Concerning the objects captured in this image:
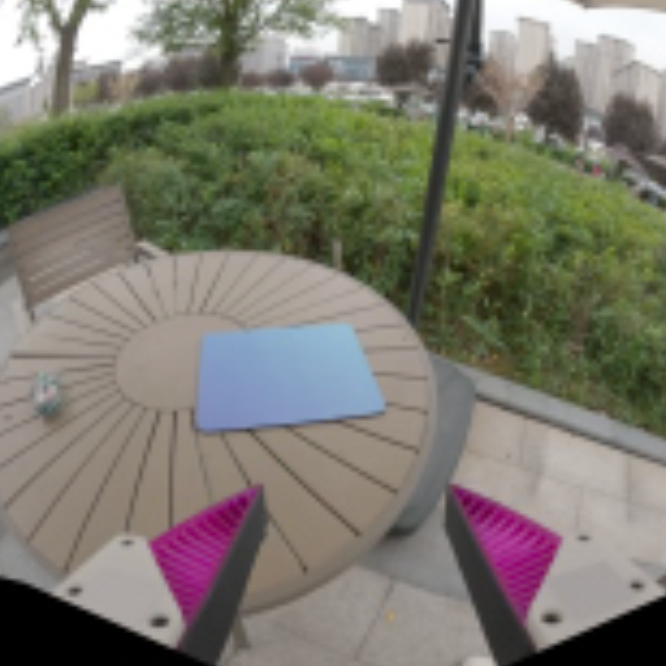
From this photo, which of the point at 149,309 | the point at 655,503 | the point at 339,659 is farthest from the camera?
the point at 655,503

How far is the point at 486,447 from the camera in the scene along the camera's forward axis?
1.424 metres

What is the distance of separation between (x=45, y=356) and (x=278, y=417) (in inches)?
18.48

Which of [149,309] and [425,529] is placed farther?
[425,529]

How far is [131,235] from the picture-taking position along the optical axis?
1.197 metres

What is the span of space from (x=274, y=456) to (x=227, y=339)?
0.795ft

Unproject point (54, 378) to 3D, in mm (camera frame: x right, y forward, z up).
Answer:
(-470, 499, -69)

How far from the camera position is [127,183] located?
2504 mm

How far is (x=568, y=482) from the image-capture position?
127.4 centimetres

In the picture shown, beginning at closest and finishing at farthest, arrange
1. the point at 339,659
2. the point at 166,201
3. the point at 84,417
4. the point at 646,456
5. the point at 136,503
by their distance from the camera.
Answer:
the point at 136,503
the point at 84,417
the point at 339,659
the point at 646,456
the point at 166,201

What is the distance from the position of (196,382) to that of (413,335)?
37.6 centimetres

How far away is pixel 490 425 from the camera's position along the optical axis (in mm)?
1524

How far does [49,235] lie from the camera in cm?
96.3

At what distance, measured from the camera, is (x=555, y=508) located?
1.180m

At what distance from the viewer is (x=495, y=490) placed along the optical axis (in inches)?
49.38

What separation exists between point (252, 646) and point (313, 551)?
33.59 inches

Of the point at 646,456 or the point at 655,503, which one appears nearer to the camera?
the point at 655,503

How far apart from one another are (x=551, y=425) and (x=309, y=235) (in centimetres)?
159.1

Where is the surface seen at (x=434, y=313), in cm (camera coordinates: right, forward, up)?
(48.8, 178.3, 9.7)

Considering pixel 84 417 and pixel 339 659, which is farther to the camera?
pixel 339 659

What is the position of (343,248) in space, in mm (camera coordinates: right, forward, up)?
(53, 1949, 442)

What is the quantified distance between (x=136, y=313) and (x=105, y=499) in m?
0.401

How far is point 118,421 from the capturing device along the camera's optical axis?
45.8 cm
